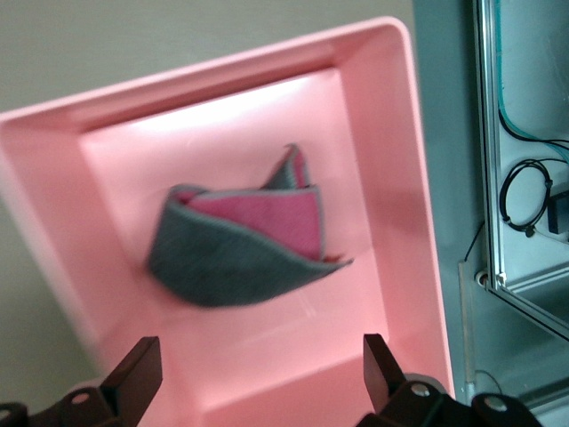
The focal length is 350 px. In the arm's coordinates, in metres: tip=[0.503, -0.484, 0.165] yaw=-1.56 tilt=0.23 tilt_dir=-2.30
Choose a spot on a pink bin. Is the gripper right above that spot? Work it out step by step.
Pink bin: pixel (92, 160)
Going straight down, the gripper lands at: (245, 245)
Gap right in the picture ≈ -0.118 m
Gap up in the picture ≈ 0.072 m
Picture right, in the arm's axes = (cos(yaw), sin(yaw)) = (cos(-1.56), sin(-1.56)) = (0.011, -1.000)
Picture up, in the arm's axes = (-sin(yaw), cos(yaw)) = (1.000, 0.011)
Move = gap right × picture right + gap up × picture up = -0.118 × (0.011, -1.000) + 0.072 × (1.000, 0.011) = (0.071, 0.119) m
New position = tip + move = (0.503, -0.484) + (0.071, 0.119) = (0.574, -0.365) m
Distance to move = √(0.071² + 0.119²) = 0.139 m
Lined up (within 0.02 m)? 0.139 ≥ 0.02, so no
